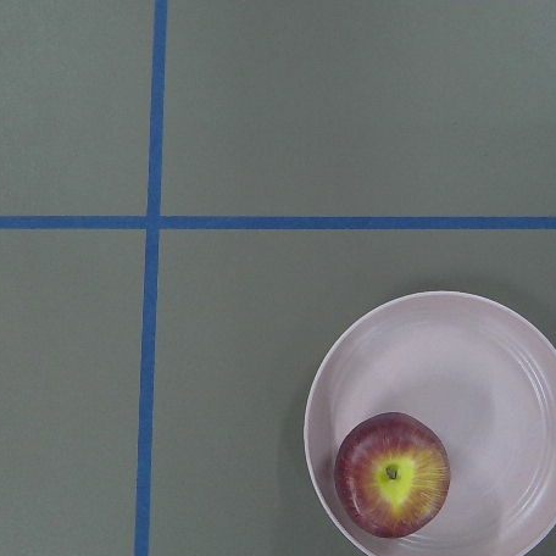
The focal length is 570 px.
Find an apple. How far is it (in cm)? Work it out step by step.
Pixel: (392, 470)
Edge pixels: (365, 421), (419, 528)
Size in pixels = √((419 - 365)² + (528 - 421)²) = 120 px
Actual size ≈ 7.3 cm
Depth = focal length × actual size / size in pixels = 570 × 7.3 / 120 = 34.7 cm
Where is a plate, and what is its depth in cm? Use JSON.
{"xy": [454, 360], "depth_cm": 43.0}
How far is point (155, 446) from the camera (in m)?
0.419
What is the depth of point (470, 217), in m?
0.449
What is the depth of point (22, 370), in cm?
42.3
